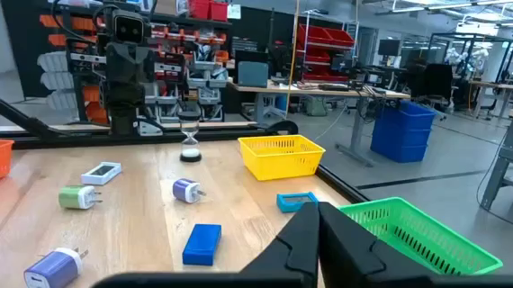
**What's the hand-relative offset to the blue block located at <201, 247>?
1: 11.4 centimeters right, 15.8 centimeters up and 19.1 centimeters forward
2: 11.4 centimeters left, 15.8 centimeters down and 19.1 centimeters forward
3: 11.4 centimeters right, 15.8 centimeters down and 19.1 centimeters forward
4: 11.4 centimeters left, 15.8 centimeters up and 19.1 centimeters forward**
2

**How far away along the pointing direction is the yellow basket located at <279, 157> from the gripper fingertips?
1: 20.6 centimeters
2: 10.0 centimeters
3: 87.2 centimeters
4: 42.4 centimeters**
4

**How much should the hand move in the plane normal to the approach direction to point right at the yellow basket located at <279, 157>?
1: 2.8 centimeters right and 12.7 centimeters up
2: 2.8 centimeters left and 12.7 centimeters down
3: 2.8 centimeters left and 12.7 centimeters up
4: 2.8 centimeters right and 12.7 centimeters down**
2

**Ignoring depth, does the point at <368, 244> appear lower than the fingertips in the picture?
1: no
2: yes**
2

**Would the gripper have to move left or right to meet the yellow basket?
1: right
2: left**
2

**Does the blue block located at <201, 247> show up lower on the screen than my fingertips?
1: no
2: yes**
2

